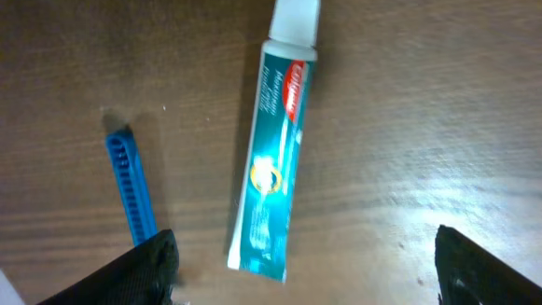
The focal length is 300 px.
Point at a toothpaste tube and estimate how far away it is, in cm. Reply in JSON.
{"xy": [289, 53], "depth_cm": 11.6}
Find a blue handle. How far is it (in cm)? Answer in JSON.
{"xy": [121, 145], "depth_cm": 14.7}
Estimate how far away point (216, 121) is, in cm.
15.1
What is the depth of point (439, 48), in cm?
13.4
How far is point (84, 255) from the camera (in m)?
0.184
